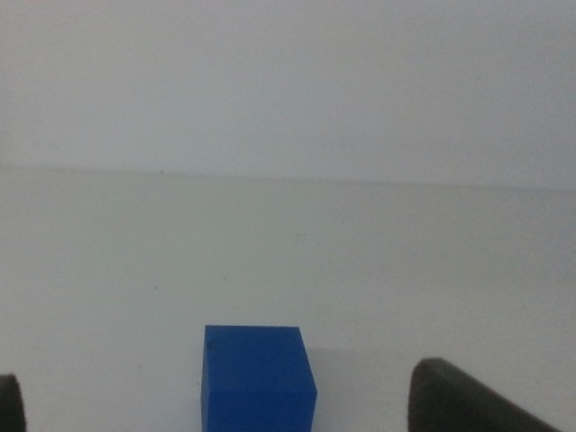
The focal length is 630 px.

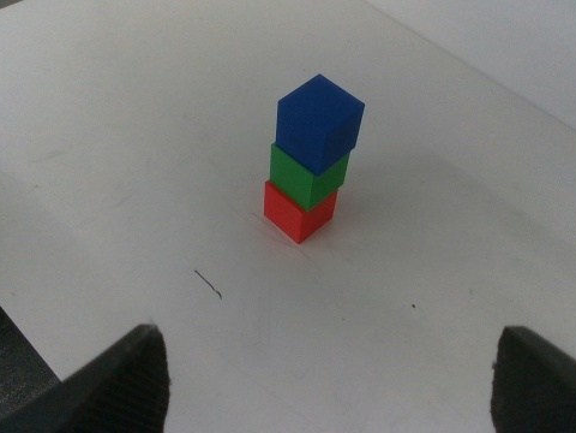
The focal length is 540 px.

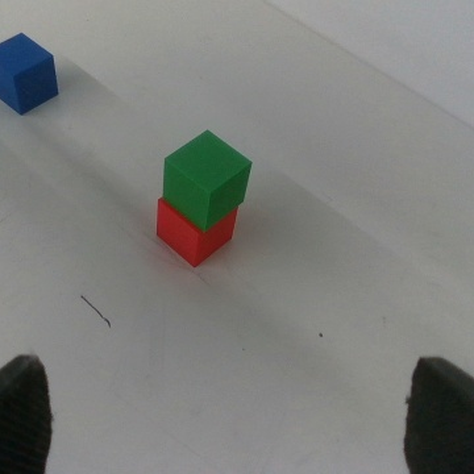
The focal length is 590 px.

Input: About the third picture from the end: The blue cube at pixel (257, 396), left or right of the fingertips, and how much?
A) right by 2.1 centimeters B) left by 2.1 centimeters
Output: A
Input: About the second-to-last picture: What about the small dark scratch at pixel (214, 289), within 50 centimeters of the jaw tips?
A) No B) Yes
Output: B
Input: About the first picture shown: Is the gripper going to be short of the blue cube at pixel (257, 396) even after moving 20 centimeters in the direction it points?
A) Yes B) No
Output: B
